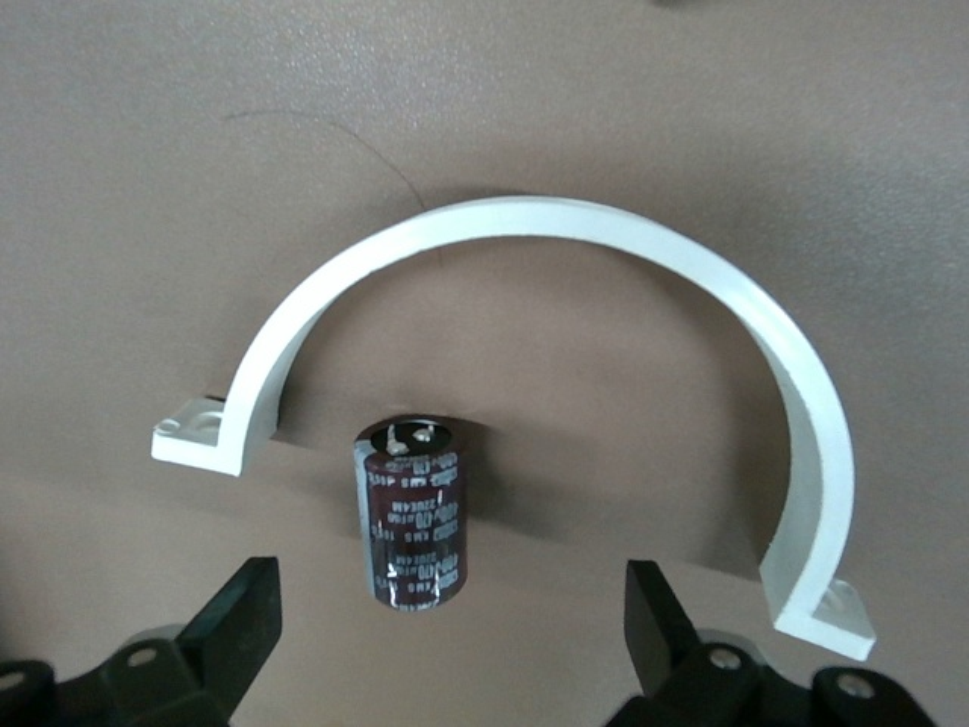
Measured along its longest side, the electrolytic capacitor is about 5.3 cm.
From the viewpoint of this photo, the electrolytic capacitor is 15.0 cm away.
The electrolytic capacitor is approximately 2.8 cm in width.
